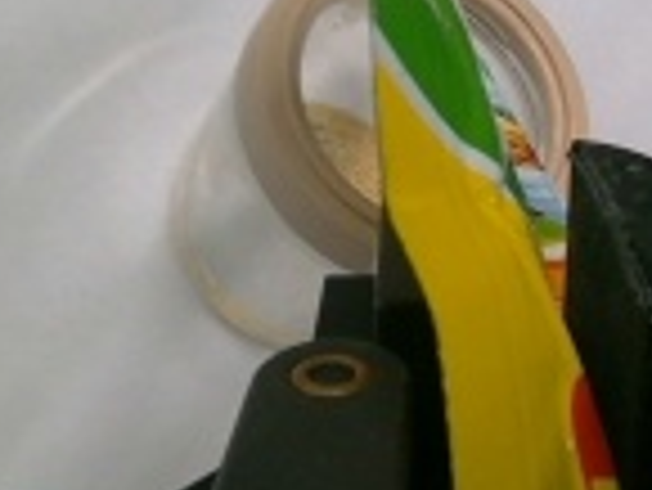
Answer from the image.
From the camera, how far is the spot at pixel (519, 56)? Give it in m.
roughly 0.229 m
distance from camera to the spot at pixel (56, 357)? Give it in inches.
roughly 10.4 in
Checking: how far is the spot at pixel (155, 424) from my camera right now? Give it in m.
roughly 0.268 m
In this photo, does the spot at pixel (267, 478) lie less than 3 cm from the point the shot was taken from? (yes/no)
no
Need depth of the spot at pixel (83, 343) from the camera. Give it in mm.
roughly 268 mm
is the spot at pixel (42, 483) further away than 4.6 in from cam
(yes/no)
yes
